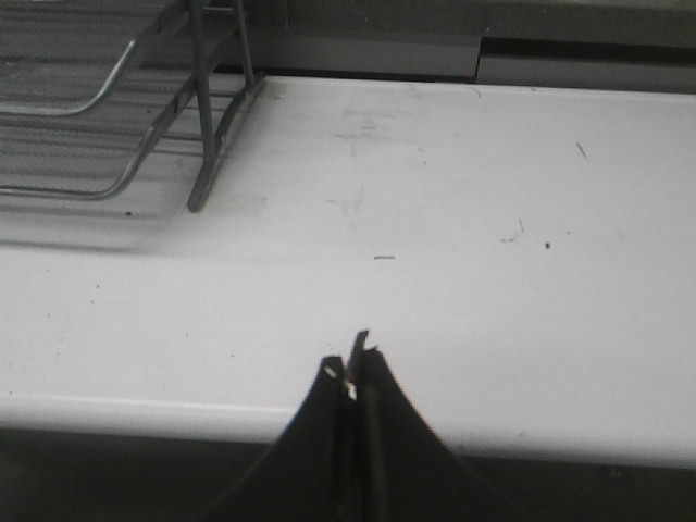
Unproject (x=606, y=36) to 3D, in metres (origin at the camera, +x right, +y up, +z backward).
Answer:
(0.291, 0.236, -0.600)

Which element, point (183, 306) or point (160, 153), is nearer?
point (183, 306)

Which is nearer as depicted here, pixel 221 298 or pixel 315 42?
pixel 221 298

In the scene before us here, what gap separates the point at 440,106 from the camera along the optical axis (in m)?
0.60

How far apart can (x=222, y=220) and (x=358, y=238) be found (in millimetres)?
107

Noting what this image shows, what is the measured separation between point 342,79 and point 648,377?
1.577 ft

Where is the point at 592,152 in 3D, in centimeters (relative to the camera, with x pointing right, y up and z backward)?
(24.0, 9.3, -52.4)

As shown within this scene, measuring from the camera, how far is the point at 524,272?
14.78 inches

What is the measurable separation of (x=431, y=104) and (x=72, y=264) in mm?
407

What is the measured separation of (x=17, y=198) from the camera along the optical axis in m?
0.43

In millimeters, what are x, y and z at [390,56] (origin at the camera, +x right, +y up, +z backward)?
(55, 228, -636)

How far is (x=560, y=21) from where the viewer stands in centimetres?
59.3

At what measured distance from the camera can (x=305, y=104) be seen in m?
0.59

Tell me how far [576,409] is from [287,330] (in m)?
0.17

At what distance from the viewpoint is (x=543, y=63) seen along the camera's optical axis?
63.2 centimetres

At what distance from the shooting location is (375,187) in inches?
18.26

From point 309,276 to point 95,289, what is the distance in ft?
0.46

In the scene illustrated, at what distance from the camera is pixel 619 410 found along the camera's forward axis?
0.940 ft

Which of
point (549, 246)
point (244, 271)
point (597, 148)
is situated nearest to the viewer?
point (244, 271)

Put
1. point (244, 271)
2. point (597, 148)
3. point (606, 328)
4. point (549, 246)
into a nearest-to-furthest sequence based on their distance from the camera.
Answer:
point (606, 328), point (244, 271), point (549, 246), point (597, 148)

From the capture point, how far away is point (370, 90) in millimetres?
630

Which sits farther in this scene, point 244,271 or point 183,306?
point 244,271

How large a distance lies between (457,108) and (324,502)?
0.58m
